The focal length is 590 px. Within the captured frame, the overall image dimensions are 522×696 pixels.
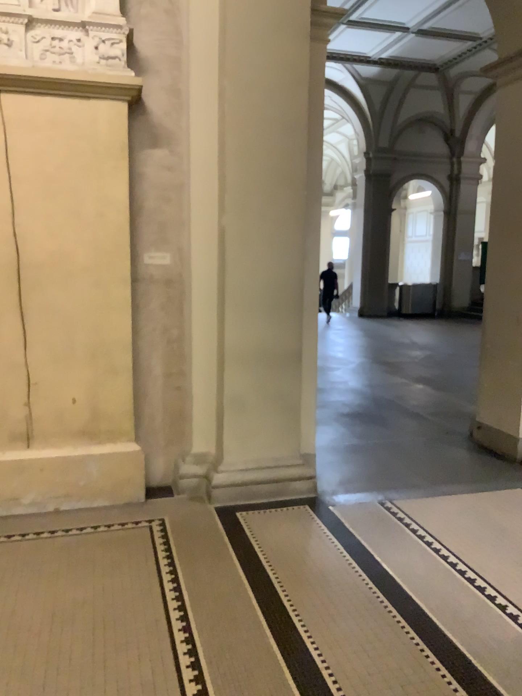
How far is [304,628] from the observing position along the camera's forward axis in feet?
8.32

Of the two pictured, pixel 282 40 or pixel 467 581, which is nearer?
pixel 467 581

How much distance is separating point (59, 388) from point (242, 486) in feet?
4.36

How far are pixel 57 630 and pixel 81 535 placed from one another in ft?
2.96

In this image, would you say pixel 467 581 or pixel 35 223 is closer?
pixel 467 581

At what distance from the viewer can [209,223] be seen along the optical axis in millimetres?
3770

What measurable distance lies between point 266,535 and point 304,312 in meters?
1.52

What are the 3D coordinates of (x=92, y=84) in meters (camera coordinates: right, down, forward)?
(-0.99, -1.52, 3.48)

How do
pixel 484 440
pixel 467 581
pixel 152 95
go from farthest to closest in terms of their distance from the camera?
pixel 484 440 → pixel 152 95 → pixel 467 581

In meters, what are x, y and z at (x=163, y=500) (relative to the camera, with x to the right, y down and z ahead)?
(-0.64, 1.05, 3.87)

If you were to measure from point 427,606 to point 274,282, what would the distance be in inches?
81.6

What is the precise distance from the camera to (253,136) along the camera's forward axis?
3643 millimetres

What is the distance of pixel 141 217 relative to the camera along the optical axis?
3891mm

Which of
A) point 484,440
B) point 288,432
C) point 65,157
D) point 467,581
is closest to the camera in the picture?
point 467,581

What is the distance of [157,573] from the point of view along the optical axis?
296 centimetres

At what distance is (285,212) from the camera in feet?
12.7

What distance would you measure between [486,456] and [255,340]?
2249 millimetres

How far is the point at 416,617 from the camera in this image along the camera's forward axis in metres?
2.62

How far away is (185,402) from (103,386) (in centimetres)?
61

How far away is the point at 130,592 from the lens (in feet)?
9.14

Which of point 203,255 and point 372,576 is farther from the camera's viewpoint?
point 203,255

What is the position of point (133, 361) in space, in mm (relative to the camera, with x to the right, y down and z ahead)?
(-870, 146, 4035)

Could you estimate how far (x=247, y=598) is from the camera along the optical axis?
275cm
